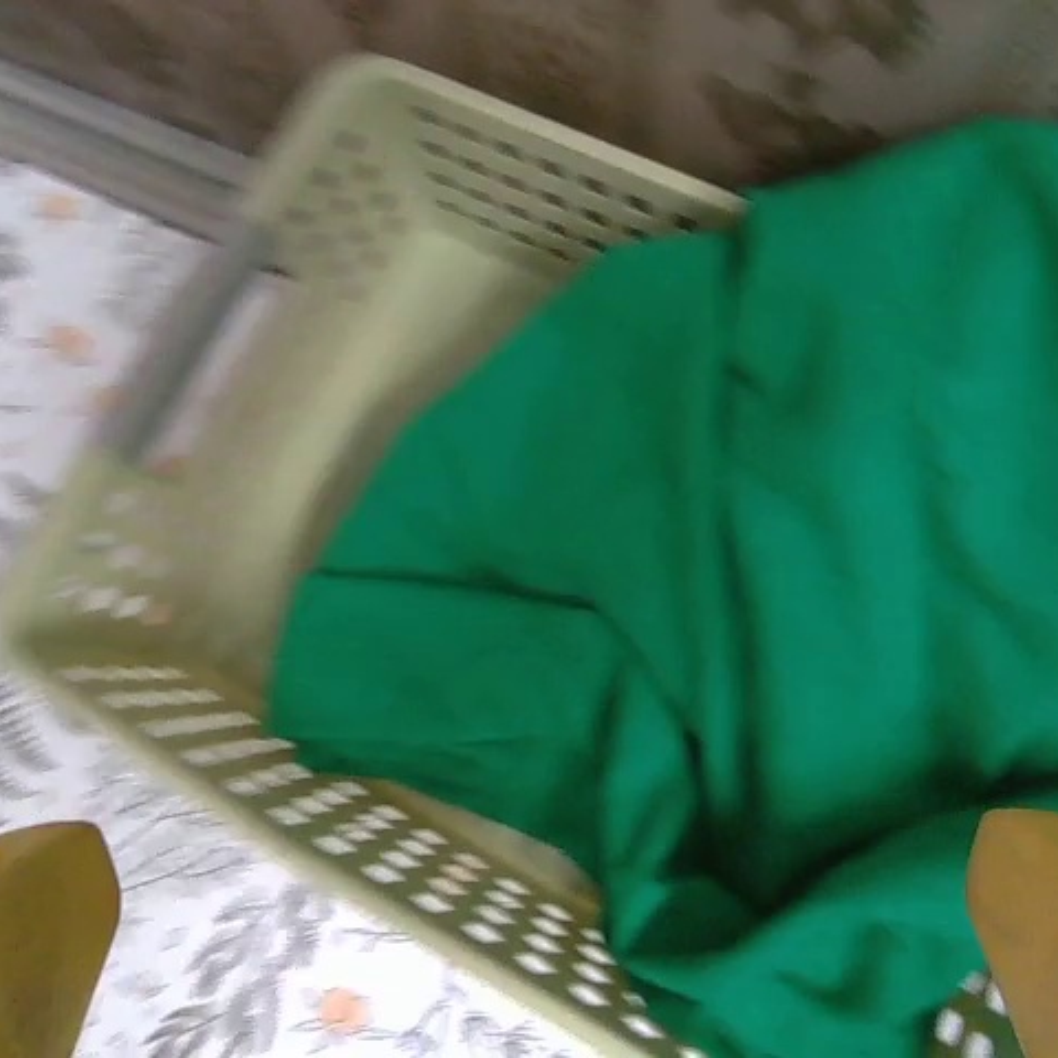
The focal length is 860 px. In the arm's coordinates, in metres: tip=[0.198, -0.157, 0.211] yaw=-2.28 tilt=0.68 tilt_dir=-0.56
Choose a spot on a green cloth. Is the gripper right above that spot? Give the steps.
Green cloth: pixel (805, 552)
Going straight down, the gripper lands at: (598, 785)
Offset right in the image ≈ 0.050 m
Offset up in the image ≈ 0.052 m
Image right, in the arm's axes = (cos(yaw), sin(yaw)) = (cos(-2.28), sin(-2.28)) = (-0.651, -0.759)
Image up, in the arm's axes = (-sin(yaw), cos(yaw)) = (0.759, -0.651)
Move = offset right × image right + offset up × image up = 0.050 × (-0.651, -0.759) + 0.052 × (0.759, -0.651) = (0.007, -0.072) m
New position = tip + move = (0.198, -0.157) + (0.007, -0.072) = (0.205, -0.229) m
Length of the move = √(0.007² + (-0.072)²) = 0.072 m
Lined up (within 0.02 m)? 0.072 ≥ 0.02, so no
